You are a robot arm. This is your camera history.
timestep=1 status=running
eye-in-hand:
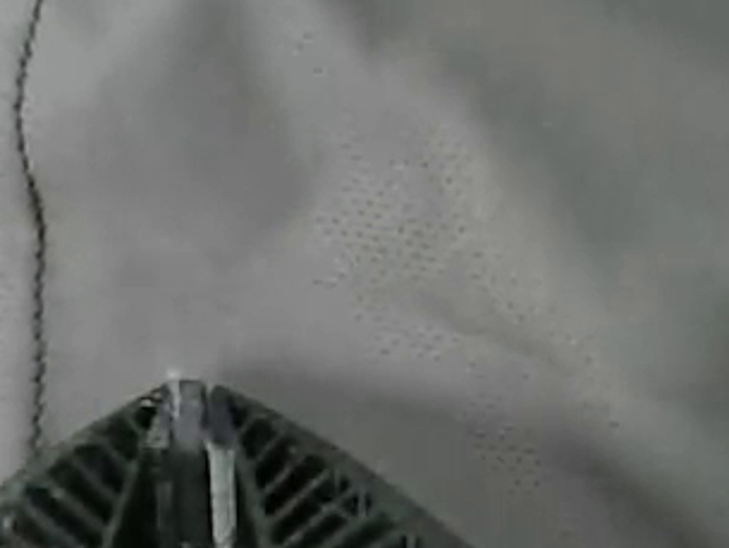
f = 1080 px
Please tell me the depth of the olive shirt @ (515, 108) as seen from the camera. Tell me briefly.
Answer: The camera is 132 mm from the olive shirt @ (515, 108).
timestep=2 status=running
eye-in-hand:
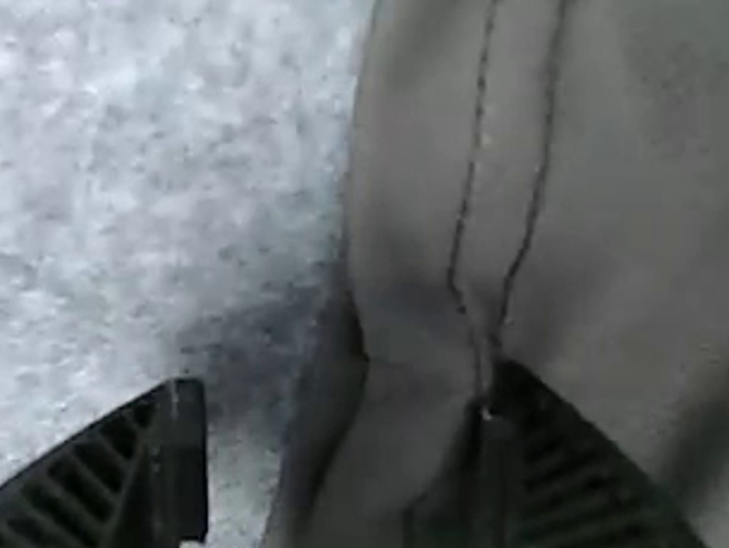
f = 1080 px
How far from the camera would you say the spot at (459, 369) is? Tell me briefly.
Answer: Roughly 109 mm from the viewpoint.
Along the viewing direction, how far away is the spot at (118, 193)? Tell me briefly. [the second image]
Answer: Looks like 93 mm.
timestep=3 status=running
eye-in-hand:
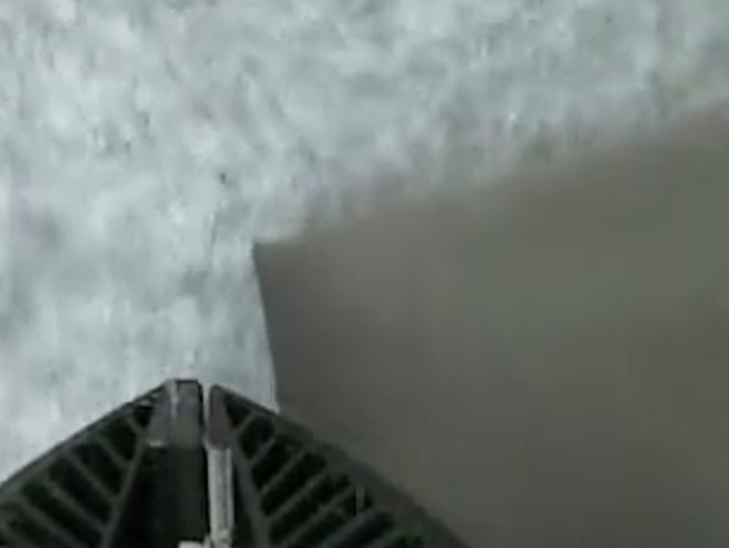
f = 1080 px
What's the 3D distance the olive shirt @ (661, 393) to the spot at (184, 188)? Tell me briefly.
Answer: That's roughly 62 mm.
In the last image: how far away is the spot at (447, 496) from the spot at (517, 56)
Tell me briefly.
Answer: Straight line: 54 mm.
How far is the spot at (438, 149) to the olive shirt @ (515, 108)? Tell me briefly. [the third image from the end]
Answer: That's roughly 10 mm.
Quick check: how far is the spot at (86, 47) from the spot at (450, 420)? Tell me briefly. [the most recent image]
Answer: About 63 mm apart.
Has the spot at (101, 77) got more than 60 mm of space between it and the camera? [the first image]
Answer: yes
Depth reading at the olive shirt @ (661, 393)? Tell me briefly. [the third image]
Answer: Estimated at 135 mm.
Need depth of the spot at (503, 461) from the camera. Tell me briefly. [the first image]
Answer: It's about 132 mm away.
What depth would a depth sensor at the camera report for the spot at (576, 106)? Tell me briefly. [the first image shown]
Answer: About 132 mm from the camera.
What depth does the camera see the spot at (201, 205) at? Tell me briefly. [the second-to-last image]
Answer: About 95 mm.
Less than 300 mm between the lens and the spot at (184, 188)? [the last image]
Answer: yes
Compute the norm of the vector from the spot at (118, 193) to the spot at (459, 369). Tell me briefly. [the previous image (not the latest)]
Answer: About 38 mm, straight-line.
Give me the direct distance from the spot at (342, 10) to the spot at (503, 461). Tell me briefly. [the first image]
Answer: Roughly 57 mm.
